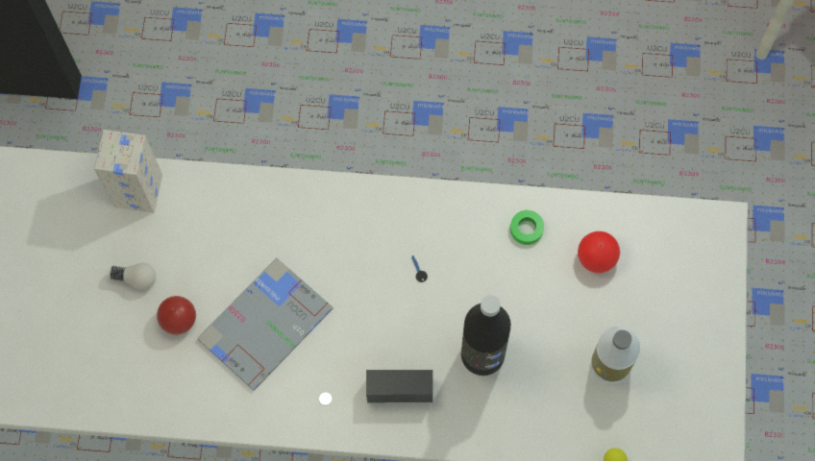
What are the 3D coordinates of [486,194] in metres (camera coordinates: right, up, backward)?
(0.142, 0.065, -2.756)

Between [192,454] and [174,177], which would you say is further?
[192,454]

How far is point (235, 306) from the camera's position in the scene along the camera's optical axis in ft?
8.785

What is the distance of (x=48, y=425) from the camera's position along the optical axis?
262.0 centimetres

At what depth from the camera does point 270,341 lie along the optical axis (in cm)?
265.6

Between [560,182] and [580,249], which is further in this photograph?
[560,182]

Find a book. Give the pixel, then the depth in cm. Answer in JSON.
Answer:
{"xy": [265, 324], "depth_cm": 266.7}

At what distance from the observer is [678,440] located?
2.605 meters

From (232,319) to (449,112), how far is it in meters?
1.160

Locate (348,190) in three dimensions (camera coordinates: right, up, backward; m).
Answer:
(-0.106, 0.072, -2.760)

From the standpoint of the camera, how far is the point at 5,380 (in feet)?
8.684

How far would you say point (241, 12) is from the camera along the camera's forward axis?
376.0cm

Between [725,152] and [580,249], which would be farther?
[725,152]

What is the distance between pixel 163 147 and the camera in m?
3.642

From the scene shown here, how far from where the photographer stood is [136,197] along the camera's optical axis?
2.682 meters

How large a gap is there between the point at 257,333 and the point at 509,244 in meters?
0.471

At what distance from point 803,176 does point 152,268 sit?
1669mm

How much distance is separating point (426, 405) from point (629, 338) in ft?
1.226
